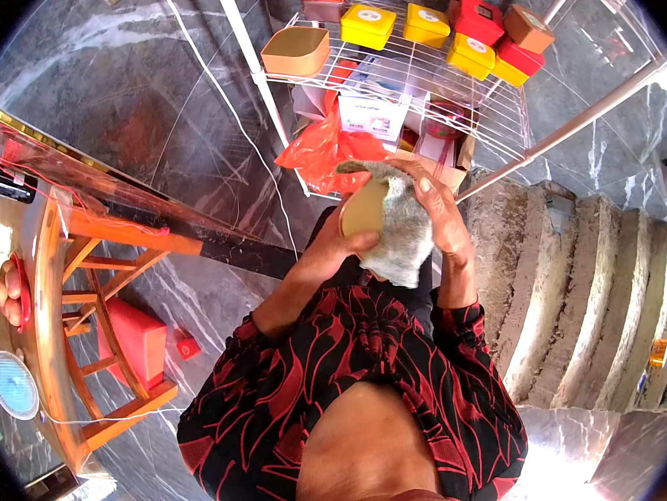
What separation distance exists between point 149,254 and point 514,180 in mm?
1922

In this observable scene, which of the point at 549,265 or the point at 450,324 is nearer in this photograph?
the point at 450,324

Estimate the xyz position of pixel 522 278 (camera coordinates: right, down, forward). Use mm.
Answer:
(931, 136, 1006)

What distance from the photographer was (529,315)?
3.012 feet

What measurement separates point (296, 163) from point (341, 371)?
1.360ft

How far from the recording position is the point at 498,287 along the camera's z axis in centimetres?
107.5

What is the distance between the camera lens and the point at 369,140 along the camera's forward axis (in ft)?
1.658

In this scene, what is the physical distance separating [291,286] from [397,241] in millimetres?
153

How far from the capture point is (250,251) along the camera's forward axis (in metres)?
1.536

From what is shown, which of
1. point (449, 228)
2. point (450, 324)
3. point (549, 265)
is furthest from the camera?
point (549, 265)

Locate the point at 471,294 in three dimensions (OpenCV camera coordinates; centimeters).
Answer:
(19.5, 6.2, 32.3)

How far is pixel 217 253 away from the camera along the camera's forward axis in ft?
3.898

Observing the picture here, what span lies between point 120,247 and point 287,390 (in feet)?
5.143

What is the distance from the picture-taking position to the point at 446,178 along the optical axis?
51.8 cm

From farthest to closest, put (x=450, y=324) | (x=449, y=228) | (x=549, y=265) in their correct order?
(x=549, y=265) > (x=450, y=324) > (x=449, y=228)

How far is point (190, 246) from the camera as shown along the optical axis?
3.506ft

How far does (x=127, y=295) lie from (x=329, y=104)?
4.986ft

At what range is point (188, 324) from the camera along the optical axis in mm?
1170

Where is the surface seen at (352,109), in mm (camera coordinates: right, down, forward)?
(40, -299, 485)

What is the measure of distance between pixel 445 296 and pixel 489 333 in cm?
101.6

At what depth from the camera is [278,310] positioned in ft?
1.162
